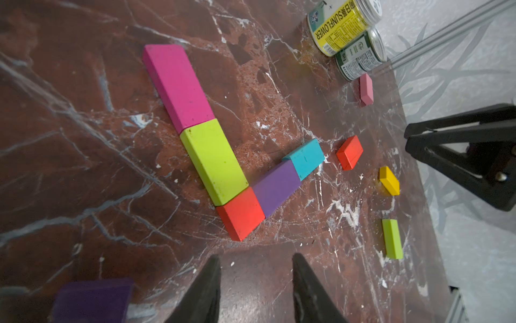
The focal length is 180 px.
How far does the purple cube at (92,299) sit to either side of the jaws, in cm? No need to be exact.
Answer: I'd say 8 cm to the left.
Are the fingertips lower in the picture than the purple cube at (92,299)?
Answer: No.
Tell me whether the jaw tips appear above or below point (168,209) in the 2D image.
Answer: In the 2D image, the jaw tips are below point (168,209).
